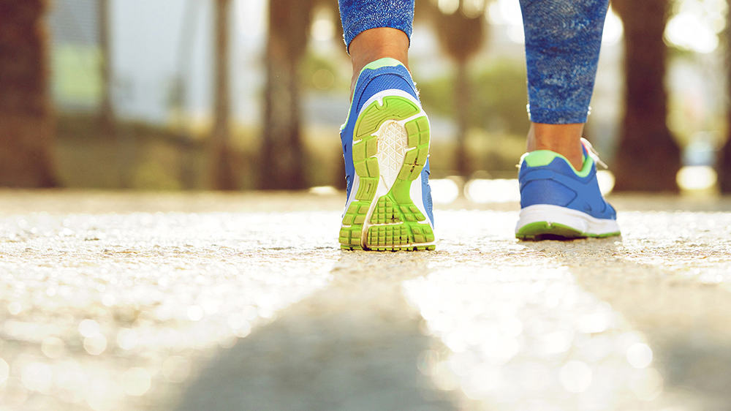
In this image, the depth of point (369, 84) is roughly 112.3 centimetres.
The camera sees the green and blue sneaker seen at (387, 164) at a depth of 111.1 centimetres.
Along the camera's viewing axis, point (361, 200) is 111.7 centimetres out.
